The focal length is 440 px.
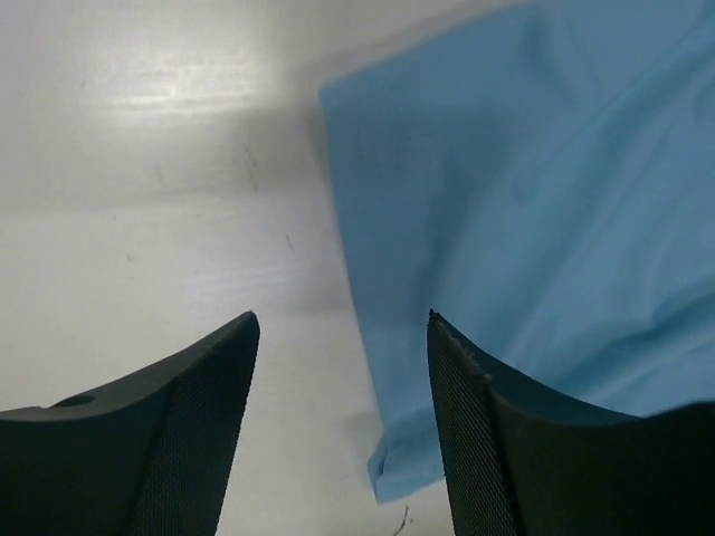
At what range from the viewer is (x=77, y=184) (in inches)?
7.22

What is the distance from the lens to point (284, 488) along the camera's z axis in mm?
275

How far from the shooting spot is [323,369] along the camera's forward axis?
0.782ft

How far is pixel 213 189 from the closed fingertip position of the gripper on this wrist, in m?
0.087

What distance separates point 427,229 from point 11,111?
17.8cm

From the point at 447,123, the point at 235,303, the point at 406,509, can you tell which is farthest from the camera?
the point at 406,509

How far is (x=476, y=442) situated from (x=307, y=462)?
20.8 centimetres

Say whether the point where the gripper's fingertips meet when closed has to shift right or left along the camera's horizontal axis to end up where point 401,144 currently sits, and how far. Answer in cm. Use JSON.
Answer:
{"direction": "right", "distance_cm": 2.5}

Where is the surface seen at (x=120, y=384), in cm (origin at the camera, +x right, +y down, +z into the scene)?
(-4.7, 2.2, 8.6)

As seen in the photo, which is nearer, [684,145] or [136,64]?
[136,64]

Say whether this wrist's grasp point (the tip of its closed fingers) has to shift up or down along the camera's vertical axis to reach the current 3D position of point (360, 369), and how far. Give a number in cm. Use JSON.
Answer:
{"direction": "down", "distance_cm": 3.7}

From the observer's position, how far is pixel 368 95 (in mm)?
181

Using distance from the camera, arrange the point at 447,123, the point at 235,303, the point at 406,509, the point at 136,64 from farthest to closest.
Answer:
the point at 406,509, the point at 235,303, the point at 447,123, the point at 136,64

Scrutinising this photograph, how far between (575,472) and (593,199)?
0.193m

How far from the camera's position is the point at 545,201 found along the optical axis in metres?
0.210

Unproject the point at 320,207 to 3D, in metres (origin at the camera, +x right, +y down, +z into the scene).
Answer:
(-0.017, -0.029, 0.199)

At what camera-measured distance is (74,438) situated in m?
0.053

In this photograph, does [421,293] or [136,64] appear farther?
[421,293]

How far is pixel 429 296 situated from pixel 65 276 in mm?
173

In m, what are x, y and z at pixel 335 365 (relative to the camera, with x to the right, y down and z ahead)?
(-0.012, 0.051, 0.238)

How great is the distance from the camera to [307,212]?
20.0 cm

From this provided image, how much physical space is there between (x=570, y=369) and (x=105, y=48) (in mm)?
277

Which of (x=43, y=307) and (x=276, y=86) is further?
(x=43, y=307)

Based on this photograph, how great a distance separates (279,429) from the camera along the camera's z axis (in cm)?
25.4

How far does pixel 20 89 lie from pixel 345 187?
0.131 metres

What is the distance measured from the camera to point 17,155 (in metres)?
0.176

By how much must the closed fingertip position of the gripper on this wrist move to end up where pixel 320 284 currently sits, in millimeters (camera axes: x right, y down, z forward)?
(-12, -11, 67)
